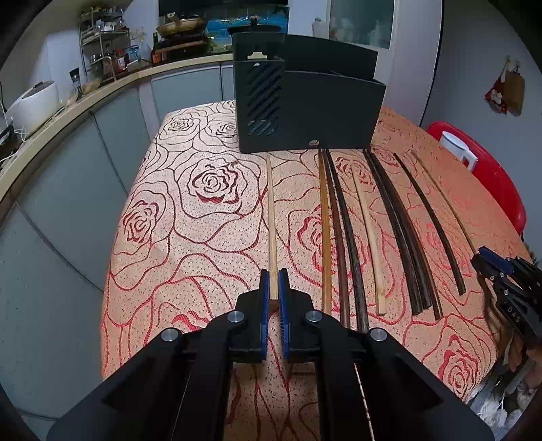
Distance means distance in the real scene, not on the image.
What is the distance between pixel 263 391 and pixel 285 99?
28.4 centimetres

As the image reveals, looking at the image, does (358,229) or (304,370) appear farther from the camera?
(358,229)

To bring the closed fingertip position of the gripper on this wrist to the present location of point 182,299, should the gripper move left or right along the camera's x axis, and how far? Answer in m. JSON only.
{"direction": "left", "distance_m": 0.066}

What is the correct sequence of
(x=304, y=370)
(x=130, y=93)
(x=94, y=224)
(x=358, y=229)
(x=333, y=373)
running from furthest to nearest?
(x=130, y=93)
(x=94, y=224)
(x=358, y=229)
(x=304, y=370)
(x=333, y=373)

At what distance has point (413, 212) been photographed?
0.679ft

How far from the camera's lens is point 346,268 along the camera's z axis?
15.6cm

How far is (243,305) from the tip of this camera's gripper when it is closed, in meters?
0.04

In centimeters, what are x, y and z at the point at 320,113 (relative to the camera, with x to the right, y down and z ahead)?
(6.6, -14.7, 24.2)

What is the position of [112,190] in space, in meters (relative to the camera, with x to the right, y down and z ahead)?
(-0.604, -0.133, 0.623)

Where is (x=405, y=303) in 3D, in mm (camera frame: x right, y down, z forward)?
(112, 65, 138)

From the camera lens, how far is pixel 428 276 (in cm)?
15.0

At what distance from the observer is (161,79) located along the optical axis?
0.75 metres

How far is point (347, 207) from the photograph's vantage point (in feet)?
0.68

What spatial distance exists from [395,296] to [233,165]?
0.23 meters

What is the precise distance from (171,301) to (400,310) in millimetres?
181

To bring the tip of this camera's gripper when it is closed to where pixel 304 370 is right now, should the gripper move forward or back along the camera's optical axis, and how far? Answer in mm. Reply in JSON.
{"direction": "back", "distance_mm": 20}

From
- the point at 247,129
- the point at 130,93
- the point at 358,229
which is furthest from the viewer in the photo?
the point at 130,93

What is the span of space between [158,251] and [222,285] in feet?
0.23

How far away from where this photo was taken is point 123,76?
2.487ft

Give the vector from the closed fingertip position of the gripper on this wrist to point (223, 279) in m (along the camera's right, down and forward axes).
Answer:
(-0.036, 0.007, 0.023)

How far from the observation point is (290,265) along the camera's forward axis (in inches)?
6.43

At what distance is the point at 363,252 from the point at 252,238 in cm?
10.0

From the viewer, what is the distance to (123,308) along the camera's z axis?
0.13 metres

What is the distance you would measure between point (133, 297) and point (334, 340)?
15.3 cm

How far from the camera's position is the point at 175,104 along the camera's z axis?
0.89m

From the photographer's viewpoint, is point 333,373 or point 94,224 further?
point 94,224

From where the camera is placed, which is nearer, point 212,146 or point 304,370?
point 304,370
